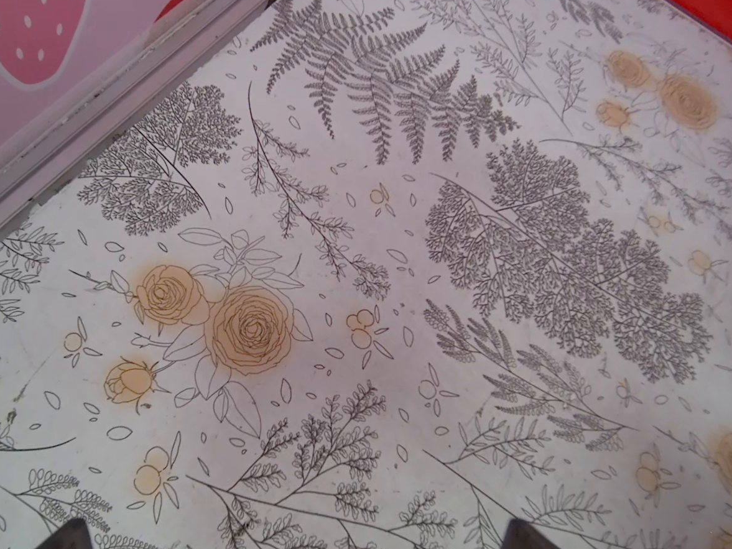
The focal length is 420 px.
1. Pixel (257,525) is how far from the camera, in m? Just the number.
0.158
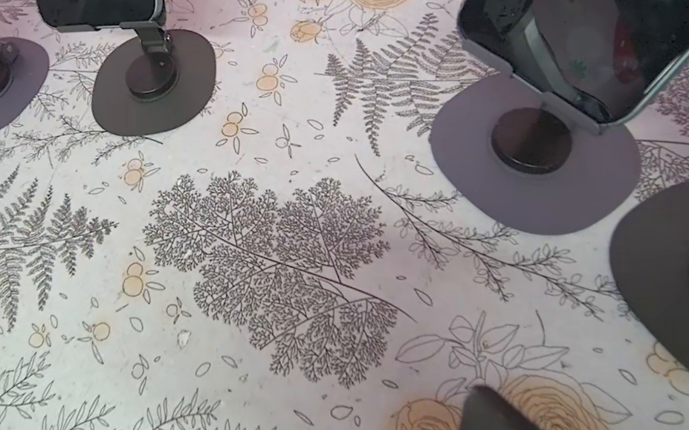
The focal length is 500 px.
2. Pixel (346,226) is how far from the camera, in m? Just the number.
0.253
